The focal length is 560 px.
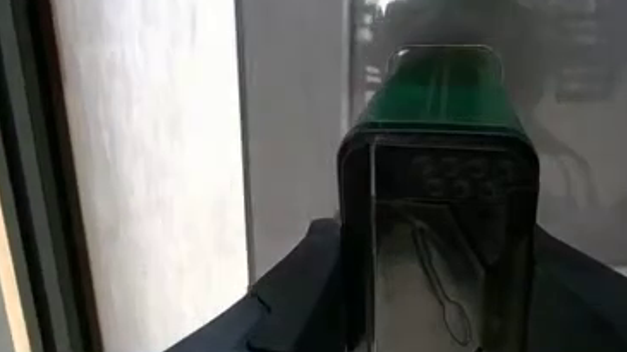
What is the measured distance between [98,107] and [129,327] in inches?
3.66

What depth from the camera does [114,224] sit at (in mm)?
222

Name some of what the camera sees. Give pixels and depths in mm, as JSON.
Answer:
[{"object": "black cube-like spice tin", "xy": [437, 275], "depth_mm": 83}]

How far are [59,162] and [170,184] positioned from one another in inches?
1.69

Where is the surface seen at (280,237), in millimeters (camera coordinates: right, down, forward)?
(-11, 22, 206)

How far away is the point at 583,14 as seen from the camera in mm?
158

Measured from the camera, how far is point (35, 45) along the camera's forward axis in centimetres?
19.7

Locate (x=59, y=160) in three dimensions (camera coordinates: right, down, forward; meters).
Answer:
(-0.093, -0.006, 0.216)

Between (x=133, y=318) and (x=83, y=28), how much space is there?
0.116 m

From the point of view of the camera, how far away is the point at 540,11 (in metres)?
0.160

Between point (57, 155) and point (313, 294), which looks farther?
point (57, 155)

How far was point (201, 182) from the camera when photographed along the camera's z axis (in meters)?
0.207

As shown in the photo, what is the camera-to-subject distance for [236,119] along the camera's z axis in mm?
196

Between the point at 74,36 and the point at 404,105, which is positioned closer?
the point at 404,105

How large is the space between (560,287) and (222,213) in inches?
5.93

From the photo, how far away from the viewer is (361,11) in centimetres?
17.0

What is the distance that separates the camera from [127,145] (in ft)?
0.684
